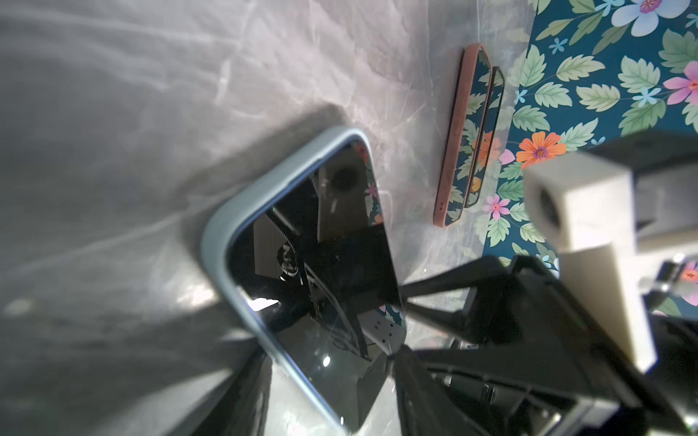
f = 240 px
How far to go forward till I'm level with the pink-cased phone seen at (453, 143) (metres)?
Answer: 0.158 metres.
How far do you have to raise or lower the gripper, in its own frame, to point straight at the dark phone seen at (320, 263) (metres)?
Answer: 0.033 metres up.
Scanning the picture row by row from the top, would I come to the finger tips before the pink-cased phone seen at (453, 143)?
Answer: No.
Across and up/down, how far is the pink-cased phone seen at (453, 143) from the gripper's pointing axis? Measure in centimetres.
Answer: 10.8 centimetres to the right; 4.8 centimetres up.
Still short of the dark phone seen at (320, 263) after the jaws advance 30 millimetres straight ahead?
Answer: No.
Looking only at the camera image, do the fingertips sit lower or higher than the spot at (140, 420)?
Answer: Higher.
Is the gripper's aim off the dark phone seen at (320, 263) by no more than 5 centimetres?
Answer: Yes.
